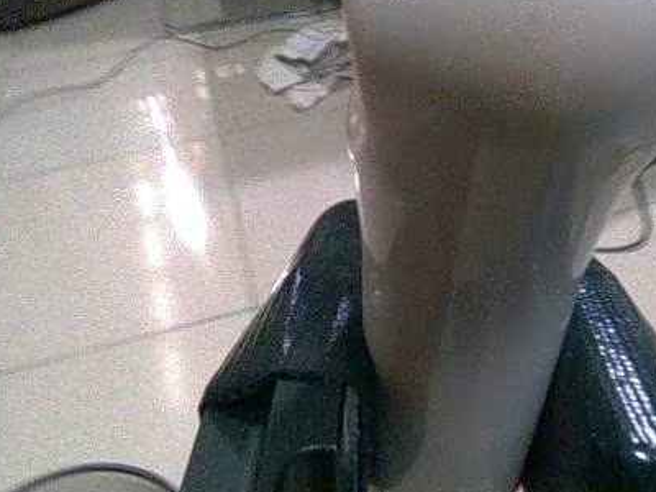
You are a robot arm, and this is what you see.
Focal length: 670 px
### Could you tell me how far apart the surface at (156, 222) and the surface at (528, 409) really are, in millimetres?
My estimate is 1192 millimetres.

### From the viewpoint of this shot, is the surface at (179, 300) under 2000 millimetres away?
yes

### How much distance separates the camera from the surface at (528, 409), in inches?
It's roughly 2.6 inches from the lens.

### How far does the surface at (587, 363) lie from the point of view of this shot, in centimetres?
Estimated at 6.2 centimetres.

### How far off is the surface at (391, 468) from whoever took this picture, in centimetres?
7.7 centimetres.

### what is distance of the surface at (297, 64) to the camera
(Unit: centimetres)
That's 147.6 centimetres.

